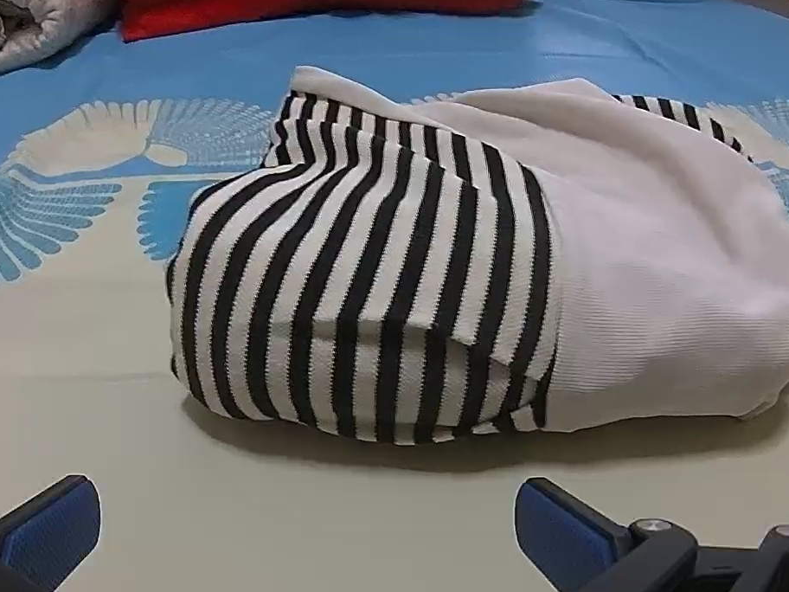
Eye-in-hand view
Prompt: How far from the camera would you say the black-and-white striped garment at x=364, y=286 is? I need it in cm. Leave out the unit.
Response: 25

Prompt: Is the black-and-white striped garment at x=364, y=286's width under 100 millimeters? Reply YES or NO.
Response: NO

